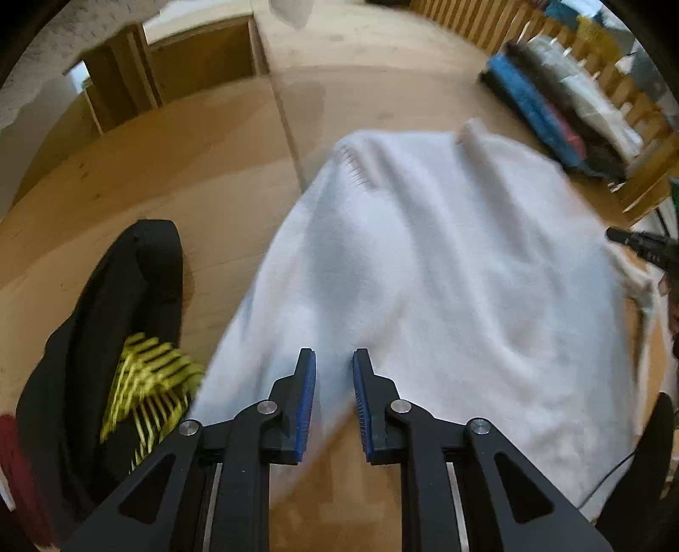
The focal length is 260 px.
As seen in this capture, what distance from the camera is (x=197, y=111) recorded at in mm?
195

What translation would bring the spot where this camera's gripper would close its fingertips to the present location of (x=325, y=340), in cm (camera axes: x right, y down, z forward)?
(-0.5, -0.7, 0.1)

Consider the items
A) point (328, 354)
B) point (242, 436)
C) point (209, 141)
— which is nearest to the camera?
point (242, 436)

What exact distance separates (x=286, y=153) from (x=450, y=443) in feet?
0.681

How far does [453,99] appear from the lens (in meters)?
0.242

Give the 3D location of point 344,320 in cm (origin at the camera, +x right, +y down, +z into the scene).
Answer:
(0.4, 1.7, 13.4)

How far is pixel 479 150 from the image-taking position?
0.181 metres

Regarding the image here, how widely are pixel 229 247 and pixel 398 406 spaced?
134 mm

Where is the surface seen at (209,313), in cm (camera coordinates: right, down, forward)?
(-7.6, 1.6, 14.4)

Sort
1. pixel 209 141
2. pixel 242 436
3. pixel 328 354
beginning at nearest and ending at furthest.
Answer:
pixel 242 436 → pixel 328 354 → pixel 209 141

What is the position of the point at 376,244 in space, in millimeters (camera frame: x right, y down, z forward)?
(22, -24, 145)

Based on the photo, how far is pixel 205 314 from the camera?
14.4 cm

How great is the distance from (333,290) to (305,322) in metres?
0.023

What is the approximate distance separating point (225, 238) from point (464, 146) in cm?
20.9

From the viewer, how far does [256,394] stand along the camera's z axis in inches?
4.66

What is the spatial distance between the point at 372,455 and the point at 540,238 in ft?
0.679

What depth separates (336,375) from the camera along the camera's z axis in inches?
4.99

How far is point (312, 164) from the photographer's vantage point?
0.183 metres

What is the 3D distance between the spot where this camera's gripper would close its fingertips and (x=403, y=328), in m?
0.042

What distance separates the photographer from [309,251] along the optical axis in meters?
0.148

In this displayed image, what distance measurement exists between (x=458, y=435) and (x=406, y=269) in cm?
9.9

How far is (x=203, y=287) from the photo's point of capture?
0.148m

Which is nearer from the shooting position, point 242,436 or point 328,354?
point 242,436

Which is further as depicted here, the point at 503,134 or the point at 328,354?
the point at 503,134

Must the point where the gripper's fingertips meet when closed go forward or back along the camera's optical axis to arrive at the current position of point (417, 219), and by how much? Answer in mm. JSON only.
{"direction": "forward", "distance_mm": 32}

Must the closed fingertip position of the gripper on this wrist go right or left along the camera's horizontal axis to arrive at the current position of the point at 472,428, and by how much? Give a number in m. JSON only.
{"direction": "right", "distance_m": 0.044}
